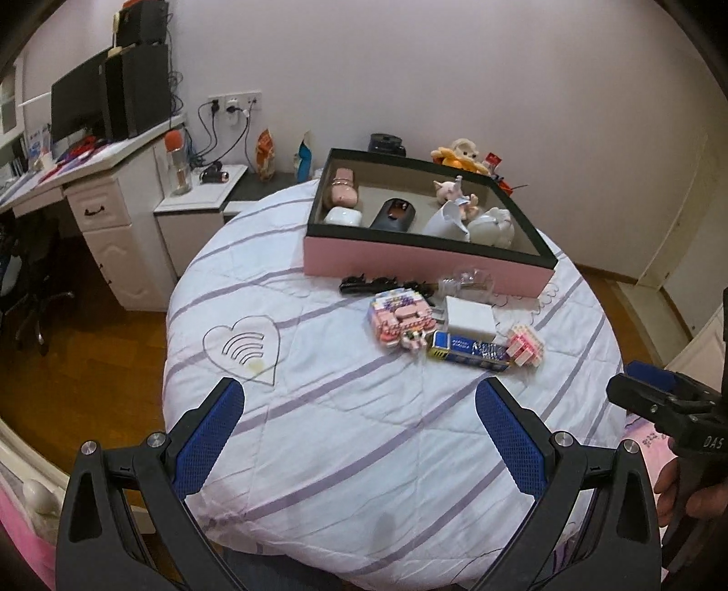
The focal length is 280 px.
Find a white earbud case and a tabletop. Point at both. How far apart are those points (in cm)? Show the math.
White earbud case: pixel (344, 216), depth ≈ 31.5 cm
Tabletop: pixel (341, 409), depth ≈ 18.5 cm
Gap across the image ≈ 17.3 cm
Depth gap = 31.5 - 18.5 = 13.0 cm
Straight-line distance = √(gap across the image² + depth gap²) = √(17.3² + 13.0²) = 21.6 cm
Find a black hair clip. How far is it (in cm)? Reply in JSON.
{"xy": [364, 284], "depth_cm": 26.3}
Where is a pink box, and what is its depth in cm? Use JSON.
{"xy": [423, 259], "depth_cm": 26.2}
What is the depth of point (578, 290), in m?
0.32
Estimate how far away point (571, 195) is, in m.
1.24
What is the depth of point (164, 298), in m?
0.99
